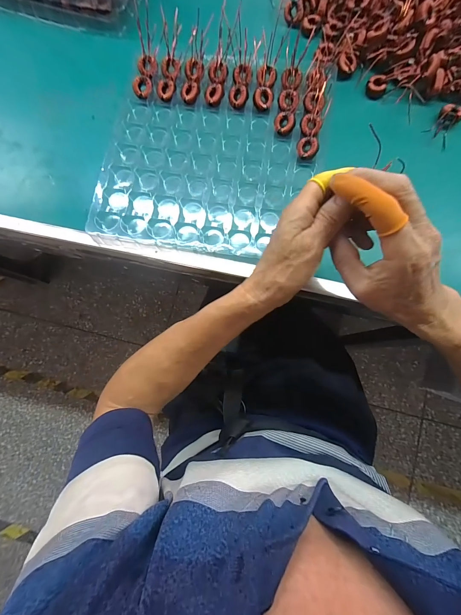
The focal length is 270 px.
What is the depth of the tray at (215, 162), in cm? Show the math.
Endpoints: (101, 168), (317, 168)
Actual size: about 28.3 cm
Apparent size = 317 - 101 = 216 px
Distance from the camera = focal length * actual size / apparent size = 270 * 28.3 / 216 = 35.4 cm
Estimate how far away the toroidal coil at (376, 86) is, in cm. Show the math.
Endpoints: (376, 74), (376, 100)
Actual size: about 3.4 cm
Apparent size = 100 - 74 = 26 px
Distance from the camera = focal length * actual size / apparent size = 270 * 3.4 / 26 = 35.3 cm
